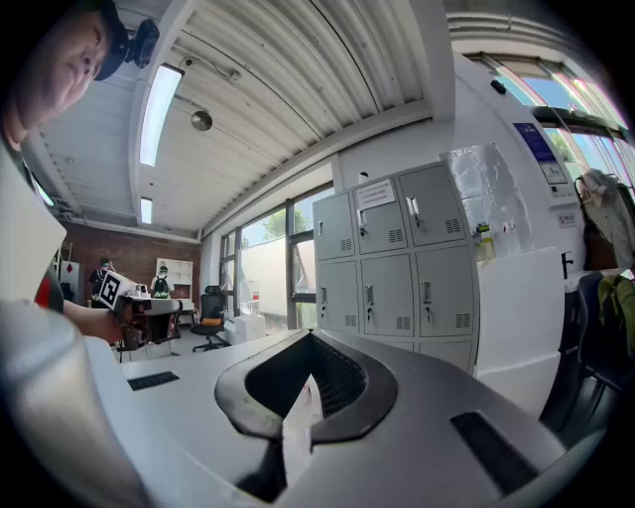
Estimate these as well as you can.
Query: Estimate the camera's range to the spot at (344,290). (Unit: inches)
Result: 34.1 inches
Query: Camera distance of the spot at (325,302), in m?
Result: 0.932 meters
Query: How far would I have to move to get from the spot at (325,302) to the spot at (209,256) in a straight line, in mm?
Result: 3860 millimeters
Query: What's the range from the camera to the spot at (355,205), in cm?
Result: 88.6 centimeters
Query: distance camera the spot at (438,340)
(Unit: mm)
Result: 537 millimeters
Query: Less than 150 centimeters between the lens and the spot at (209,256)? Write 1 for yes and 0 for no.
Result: 0
